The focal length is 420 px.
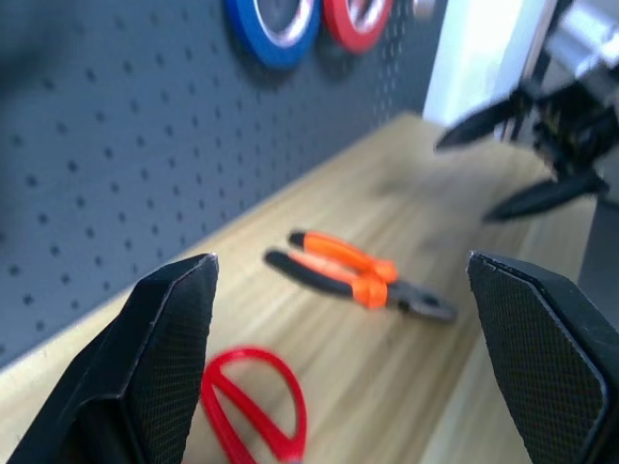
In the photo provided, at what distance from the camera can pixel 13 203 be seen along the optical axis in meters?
0.234

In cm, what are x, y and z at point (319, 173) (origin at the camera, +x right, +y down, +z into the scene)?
(1.1, -6.9, 50.2)

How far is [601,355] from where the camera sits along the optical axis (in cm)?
6.2

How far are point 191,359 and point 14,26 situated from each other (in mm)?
210

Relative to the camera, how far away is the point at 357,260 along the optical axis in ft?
1.162

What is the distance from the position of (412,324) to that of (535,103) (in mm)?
198

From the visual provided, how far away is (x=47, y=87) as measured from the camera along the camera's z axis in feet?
0.732

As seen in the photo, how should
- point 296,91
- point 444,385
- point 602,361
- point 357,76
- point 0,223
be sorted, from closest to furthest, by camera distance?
point 602,361 → point 0,223 → point 444,385 → point 296,91 → point 357,76

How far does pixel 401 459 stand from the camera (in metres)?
0.233

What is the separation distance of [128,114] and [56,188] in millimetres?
65

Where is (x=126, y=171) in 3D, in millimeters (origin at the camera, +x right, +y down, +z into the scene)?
(-127, -42, 288)

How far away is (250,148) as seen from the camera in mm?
390

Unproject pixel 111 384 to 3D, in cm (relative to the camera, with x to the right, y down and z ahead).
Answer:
(-2.9, 2.2, 6.0)

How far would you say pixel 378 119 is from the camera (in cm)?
60.3

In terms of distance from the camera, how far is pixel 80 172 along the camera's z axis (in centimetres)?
26.0

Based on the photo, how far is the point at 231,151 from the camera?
0.370 m

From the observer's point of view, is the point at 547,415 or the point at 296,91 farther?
the point at 296,91

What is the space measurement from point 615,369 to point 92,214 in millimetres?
292

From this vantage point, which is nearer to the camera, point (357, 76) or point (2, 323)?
point (2, 323)

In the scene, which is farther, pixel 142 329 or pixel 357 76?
pixel 357 76

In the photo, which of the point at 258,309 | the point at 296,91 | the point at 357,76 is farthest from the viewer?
the point at 357,76

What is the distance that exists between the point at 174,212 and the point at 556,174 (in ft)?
0.986

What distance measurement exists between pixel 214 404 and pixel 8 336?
14.4 centimetres
